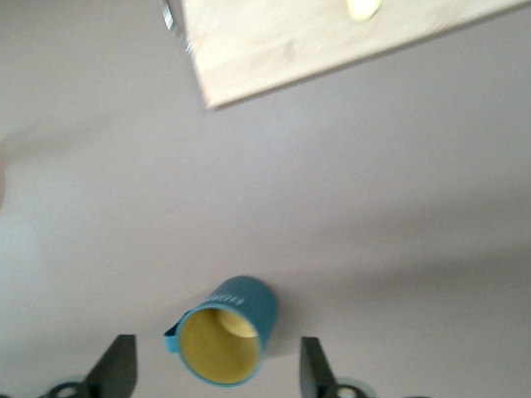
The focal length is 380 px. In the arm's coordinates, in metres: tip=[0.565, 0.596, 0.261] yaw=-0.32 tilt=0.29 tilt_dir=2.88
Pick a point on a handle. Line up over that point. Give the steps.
Handle: at (168, 15)
Where the gripper would land: (304, 237)
Error right in the picture ≈ -0.142 m
Error up in the picture ≈ 0.236 m
Picture right, in the arm's axes = (cos(yaw), sin(yaw)) = (cos(-0.32), sin(-0.32)) = (0.949, -0.315)
Picture up, in the arm's axes = (-sin(yaw), cos(yaw)) = (0.315, 0.949)
Move = error right × picture right + error up × picture up = -0.142 × (0.949, -0.315) + 0.236 × (0.315, 0.949) = (-0.060, 0.269) m
New position = tip + move = (0.565, 0.596) + (-0.060, 0.269) = (0.505, 0.865) m
Length of the move = √((-0.060)² + 0.269²) = 0.276 m
Already lined up (within 0.02 m)? 0.276 ≥ 0.02, so no
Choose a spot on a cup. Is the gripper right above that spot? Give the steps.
Cup: at (218, 338)
Where the gripper would land: (304, 237)
Error right in the picture ≈ -0.084 m
Error up in the picture ≈ -0.104 m
Picture right, in the arm's axes = (cos(yaw), sin(yaw)) = (cos(-0.32), sin(-0.32)) = (0.949, -0.315)
Picture up, in the arm's axes = (-sin(yaw), cos(yaw)) = (0.315, 0.949)
Move = error right × picture right + error up × picture up = -0.084 × (0.949, -0.315) + (-0.104) × (0.315, 0.949) = (-0.112, -0.072) m
New position = tip + move = (0.565, 0.596) + (-0.112, -0.072) = (0.453, 0.524) m
Length of the move = √((-0.112)² + (-0.072)²) = 0.133 m
Lined up (within 0.02 m)? 0.133 ≥ 0.02, so no
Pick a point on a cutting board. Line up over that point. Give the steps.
Cutting board: at (265, 32)
Where the gripper would land: (304, 237)
Error right in the picture ≈ -0.036 m
Error up in the picture ≈ 0.207 m
Picture right, in the arm's axes = (cos(yaw), sin(yaw)) = (cos(-0.32), sin(-0.32)) = (0.949, -0.315)
Picture up, in the arm's axes = (-sin(yaw), cos(yaw)) = (0.315, 0.949)
Move = error right × picture right + error up × picture up = -0.036 × (0.949, -0.315) + 0.207 × (0.315, 0.949) = (0.031, 0.208) m
New position = tip + move = (0.565, 0.596) + (0.031, 0.208) = (0.596, 0.804) m
Length of the move = √(0.031² + 0.208²) = 0.210 m
Already lined up (within 0.02 m)? 0.210 ≥ 0.02, so no
